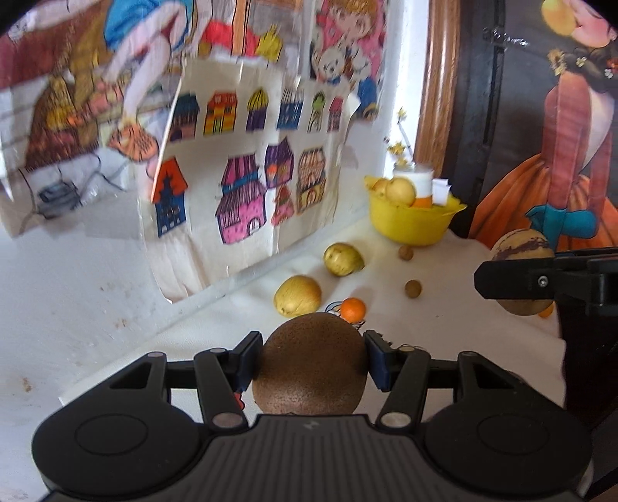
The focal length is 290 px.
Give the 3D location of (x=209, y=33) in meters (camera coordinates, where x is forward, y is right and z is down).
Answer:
(0.207, -0.105, -0.243)

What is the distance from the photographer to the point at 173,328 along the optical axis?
32.1 centimetres

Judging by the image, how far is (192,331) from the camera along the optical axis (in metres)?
0.324

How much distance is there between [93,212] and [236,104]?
186mm

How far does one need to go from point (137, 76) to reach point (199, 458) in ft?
0.921

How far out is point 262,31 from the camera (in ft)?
0.818

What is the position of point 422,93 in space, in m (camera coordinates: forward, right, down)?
(0.538, 0.256, -0.405)

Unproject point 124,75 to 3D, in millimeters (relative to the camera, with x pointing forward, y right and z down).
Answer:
(166, -163, -168)

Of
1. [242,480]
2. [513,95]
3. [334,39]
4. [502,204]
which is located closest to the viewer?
[242,480]

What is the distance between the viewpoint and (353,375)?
118 millimetres

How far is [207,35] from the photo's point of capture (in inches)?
8.14

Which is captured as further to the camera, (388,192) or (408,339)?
(388,192)

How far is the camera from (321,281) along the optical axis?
439 mm

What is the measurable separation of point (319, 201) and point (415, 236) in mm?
200

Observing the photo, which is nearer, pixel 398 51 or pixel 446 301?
pixel 446 301

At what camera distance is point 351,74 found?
42.1 cm

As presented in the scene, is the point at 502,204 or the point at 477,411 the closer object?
the point at 477,411

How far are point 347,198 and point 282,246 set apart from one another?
8.45 inches

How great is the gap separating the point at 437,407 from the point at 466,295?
0.245 m

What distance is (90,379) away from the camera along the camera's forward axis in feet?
0.755

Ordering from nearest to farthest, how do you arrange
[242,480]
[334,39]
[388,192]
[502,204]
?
[242,480] < [334,39] < [388,192] < [502,204]

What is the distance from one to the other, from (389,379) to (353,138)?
19.91 inches

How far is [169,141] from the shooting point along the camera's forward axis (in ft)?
0.758
